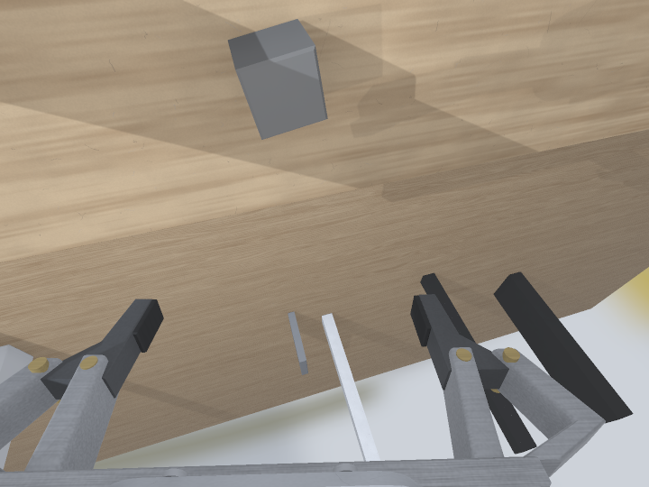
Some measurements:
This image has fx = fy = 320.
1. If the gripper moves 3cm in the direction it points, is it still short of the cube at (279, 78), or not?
Yes.
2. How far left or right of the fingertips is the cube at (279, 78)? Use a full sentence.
For the fingers to line up with the cube at (279, 78), the hand should shift 0.3cm to the left.
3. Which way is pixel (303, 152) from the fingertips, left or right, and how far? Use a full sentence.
The side-to-side move that centers the gripper on pixel (303, 152) is 0.4cm to the right.
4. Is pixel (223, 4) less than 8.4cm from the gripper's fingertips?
No.
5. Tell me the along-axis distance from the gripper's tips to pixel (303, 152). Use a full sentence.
Looking down the gripper's axis, the fingertips are behind pixel (303, 152) by 11.5cm.
